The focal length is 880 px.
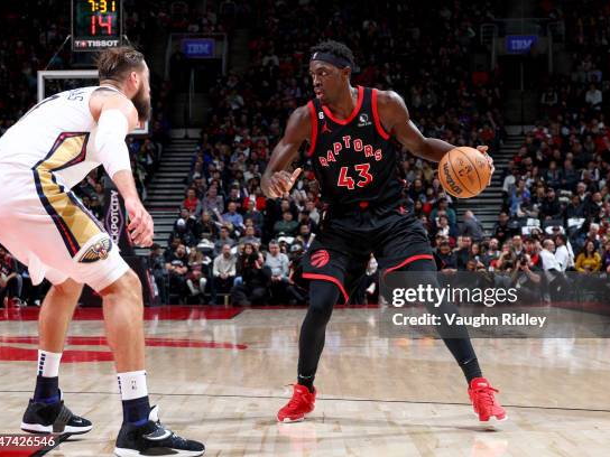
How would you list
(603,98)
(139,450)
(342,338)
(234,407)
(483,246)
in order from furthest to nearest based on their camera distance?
1. (603,98)
2. (483,246)
3. (342,338)
4. (234,407)
5. (139,450)

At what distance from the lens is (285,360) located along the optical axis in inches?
268

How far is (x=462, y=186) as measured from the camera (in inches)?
178

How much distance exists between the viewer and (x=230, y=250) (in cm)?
1400

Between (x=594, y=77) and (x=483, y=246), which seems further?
(x=594, y=77)

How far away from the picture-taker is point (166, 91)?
855 inches

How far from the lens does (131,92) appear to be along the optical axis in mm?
3741

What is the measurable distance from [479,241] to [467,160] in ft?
32.7

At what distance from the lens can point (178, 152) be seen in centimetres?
2090

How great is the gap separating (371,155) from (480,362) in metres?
2.74

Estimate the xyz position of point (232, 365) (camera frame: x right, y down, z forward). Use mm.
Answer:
(-526, 999, 6379)

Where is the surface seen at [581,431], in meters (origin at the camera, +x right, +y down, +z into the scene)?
(1.23, 0.90, 3.87)

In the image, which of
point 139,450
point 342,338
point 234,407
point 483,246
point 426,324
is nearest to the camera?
point 139,450

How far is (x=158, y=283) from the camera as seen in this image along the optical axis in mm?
13870

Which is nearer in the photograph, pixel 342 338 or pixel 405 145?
pixel 405 145

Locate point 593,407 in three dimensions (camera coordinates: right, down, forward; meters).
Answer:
(1.51, 0.93, 4.56)

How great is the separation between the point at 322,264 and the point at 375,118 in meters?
0.80

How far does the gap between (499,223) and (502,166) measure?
440 centimetres

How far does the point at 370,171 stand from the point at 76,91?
1.55m

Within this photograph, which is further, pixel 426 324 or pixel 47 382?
pixel 426 324

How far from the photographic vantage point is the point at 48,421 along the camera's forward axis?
3.87 meters

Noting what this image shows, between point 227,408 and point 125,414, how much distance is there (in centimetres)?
117

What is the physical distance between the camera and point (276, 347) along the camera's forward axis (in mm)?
7731
